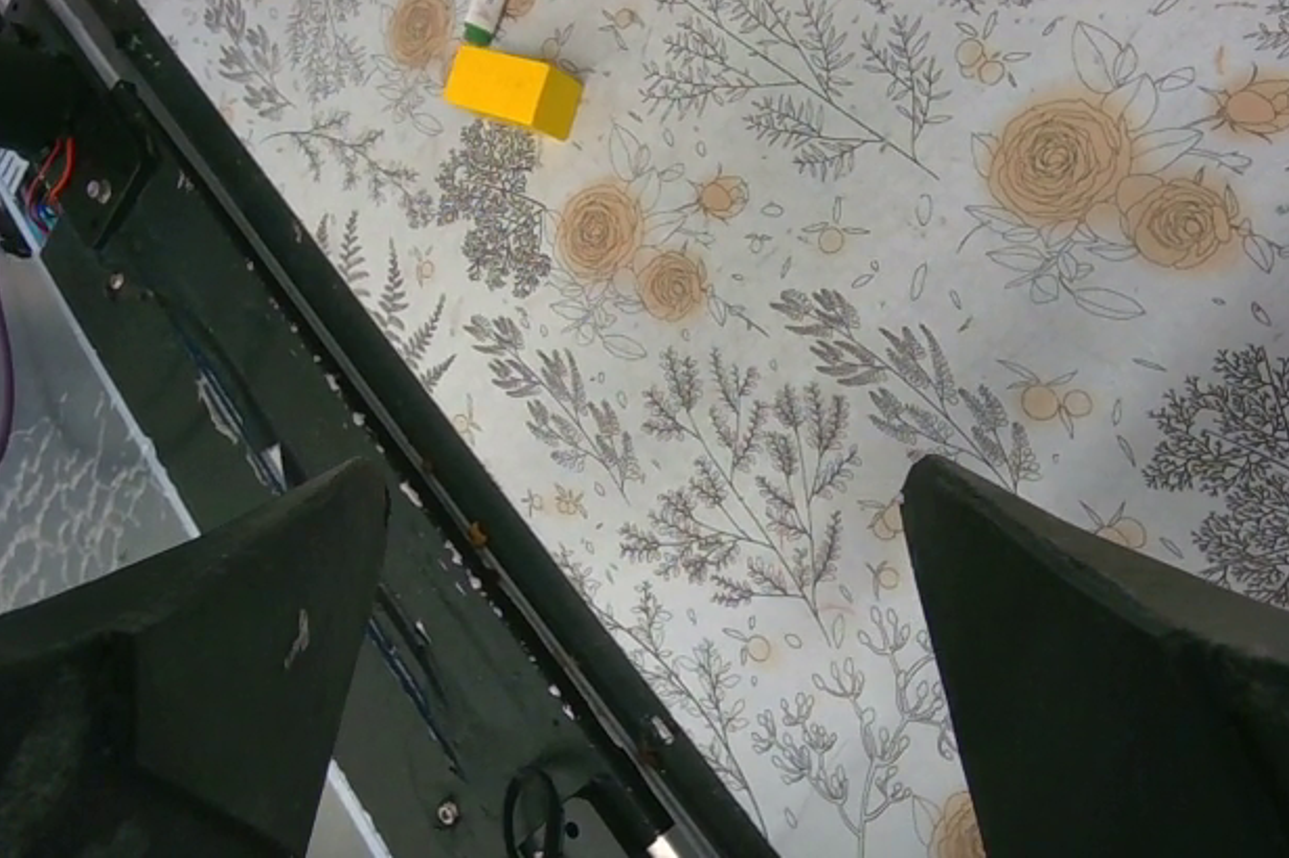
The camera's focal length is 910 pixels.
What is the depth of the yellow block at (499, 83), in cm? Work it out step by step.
Actual size ≈ 5.5 cm
Edges: (452, 69), (576, 107)
Size in pixels = √((576 - 452)² + (107 - 69)²) = 130 px
Depth = focal length × actual size / size in pixels = 910 × 5.5 / 130 = 38.5 cm
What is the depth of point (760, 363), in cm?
33.2
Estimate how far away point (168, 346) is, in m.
0.492
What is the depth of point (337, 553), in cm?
12.7
